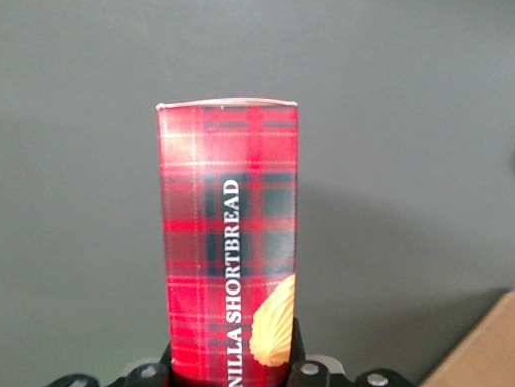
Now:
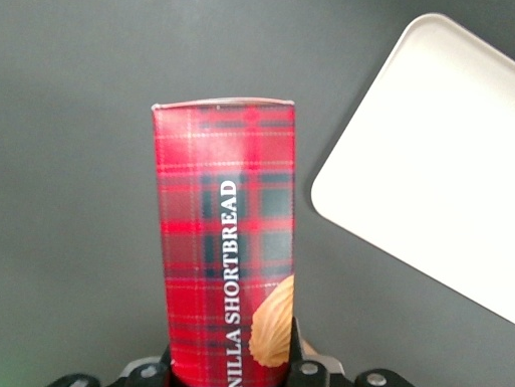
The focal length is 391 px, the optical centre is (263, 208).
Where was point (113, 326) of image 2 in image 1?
[349, 319]
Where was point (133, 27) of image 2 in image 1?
[340, 51]
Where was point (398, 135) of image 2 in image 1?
out of view
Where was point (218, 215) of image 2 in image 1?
moved
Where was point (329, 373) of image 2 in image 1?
on the gripper
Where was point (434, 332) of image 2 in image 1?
out of view
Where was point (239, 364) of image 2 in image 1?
moved
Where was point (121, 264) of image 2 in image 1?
[351, 265]
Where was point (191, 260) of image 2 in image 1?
moved
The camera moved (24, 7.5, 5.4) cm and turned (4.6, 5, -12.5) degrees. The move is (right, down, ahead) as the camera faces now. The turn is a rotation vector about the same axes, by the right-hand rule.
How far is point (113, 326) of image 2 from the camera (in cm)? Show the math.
Same point in image 1: (349, 319)
Lens distortion: small
With the camera's turn undone = (349, 319) rotated by (-4.6, -5, 12.5) degrees = (286, 365)
Parallax in x = 286 - 113 = 173 px
Pixels from centre = 286 - 263 = 23 px
Depth = (focal length * move right - pixels from centre * move ahead) / parallax = (391 * 24 - 23 * 5.4) / 173 = (9384 - 124.2) / 173 = 9259.8 / 173 = 53.5 cm
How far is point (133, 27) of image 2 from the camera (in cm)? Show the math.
Same point in image 1: (340, 51)
Lens distortion: small
With the camera's turn undone = (340, 51) rotated by (-4.6, -5, 12.5) degrees = (331, 104)
Parallax in x = 331 - 133 = 198 px
Pixels from centre = 331 - 263 = 68 px
Depth = (focal length * move right - pixels from centre * move ahead) / parallax = (391 * 24 - 68 * 5.4) / 198 = (9384 - 367.2) / 198 = 9016.8 / 198 = 45.5 cm
